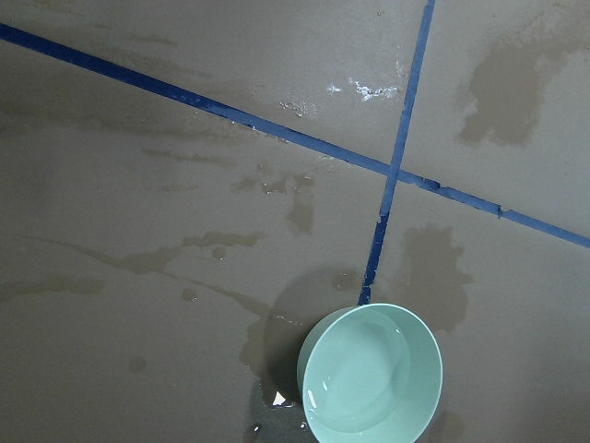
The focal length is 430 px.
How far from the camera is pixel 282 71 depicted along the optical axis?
34.5cm

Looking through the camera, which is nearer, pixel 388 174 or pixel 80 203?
pixel 80 203

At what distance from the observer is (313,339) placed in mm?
320

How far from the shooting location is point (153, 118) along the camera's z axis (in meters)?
0.311

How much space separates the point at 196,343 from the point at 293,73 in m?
0.225

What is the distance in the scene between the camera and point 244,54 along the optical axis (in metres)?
0.335

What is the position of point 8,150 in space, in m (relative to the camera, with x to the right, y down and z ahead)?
(-0.188, -0.048, 0.280)

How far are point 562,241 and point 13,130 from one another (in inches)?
19.76

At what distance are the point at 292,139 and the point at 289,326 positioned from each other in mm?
151

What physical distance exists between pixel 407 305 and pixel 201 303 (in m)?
0.182

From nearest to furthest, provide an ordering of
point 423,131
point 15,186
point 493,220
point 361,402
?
point 15,186
point 361,402
point 423,131
point 493,220

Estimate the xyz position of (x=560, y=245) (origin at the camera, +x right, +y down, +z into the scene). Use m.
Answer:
(0.277, 0.022, 0.448)

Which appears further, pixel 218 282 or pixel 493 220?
pixel 493 220

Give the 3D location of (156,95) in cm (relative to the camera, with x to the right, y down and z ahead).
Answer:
(-10.1, -9.3, 31.2)

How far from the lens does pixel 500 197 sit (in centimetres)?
42.1

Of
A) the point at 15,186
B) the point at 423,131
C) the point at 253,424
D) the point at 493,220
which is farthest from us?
the point at 493,220

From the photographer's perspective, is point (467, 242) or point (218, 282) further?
point (467, 242)

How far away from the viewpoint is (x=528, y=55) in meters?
0.436

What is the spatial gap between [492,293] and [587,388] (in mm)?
172

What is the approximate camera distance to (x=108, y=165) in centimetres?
30.1

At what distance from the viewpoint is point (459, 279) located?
403 millimetres

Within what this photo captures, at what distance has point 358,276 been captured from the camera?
367 mm

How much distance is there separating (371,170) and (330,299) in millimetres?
117
